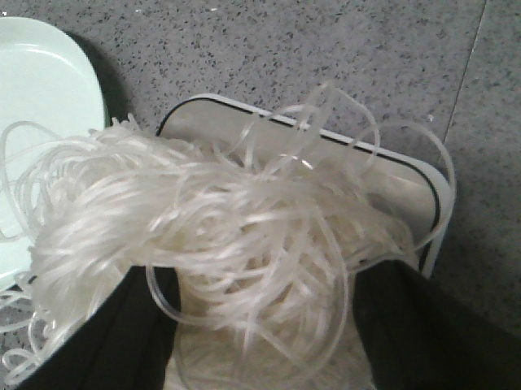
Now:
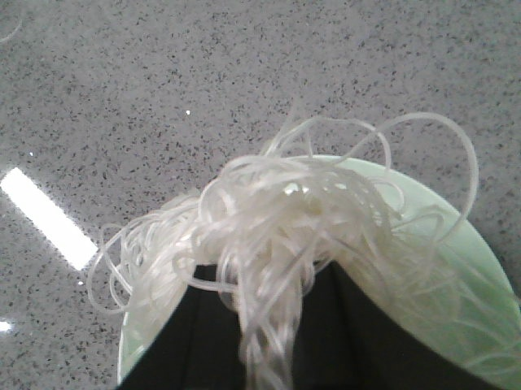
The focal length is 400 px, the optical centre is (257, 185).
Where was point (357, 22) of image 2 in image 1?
out of view
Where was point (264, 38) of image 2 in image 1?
out of view
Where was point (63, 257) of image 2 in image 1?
out of view
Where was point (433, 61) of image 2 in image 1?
out of view
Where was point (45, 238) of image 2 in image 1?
out of view
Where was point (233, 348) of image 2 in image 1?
on the gripper
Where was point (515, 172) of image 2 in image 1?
out of view
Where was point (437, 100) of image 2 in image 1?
out of view
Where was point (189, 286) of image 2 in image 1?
on the gripper
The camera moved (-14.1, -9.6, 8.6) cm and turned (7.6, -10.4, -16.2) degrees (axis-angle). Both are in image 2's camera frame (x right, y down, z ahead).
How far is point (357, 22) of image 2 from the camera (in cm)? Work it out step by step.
Match in image 1: out of view, so can't triangulate
Depth ~ 28.8 cm
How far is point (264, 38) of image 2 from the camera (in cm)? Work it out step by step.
Match in image 1: out of view, so can't triangulate
Depth ~ 30.7 cm
